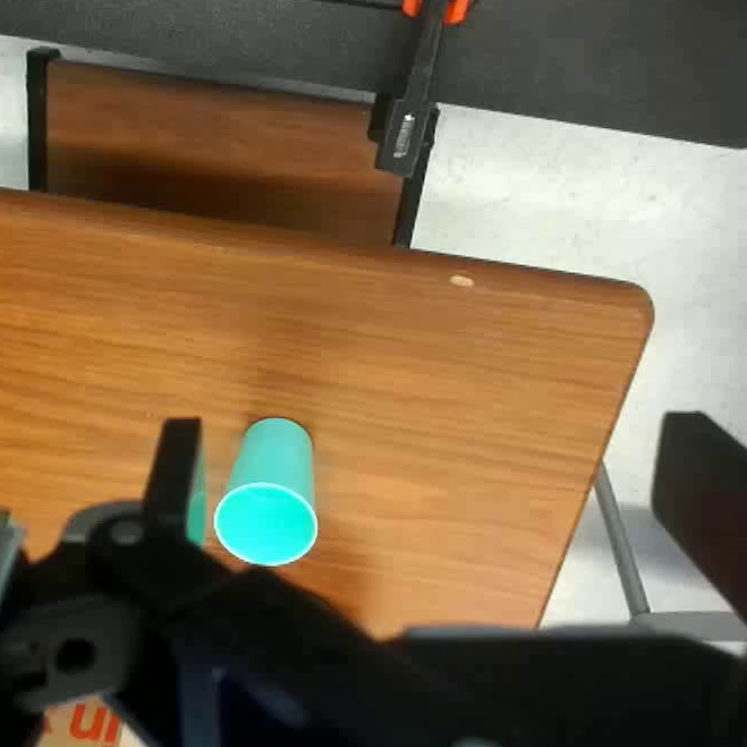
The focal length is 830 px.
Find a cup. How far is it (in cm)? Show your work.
Pixel: (268, 492)
Opposite edges: (225, 492), (315, 492)
Span in pixels = 315 - 225 = 90 px
Physical span ≈ 4.3 cm
Distance = focal length · physical span / span in pixels = 830 · 4.3 / 90 = 39.7 cm
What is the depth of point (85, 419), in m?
0.458
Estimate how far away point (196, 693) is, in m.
0.099
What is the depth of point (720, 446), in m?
0.146
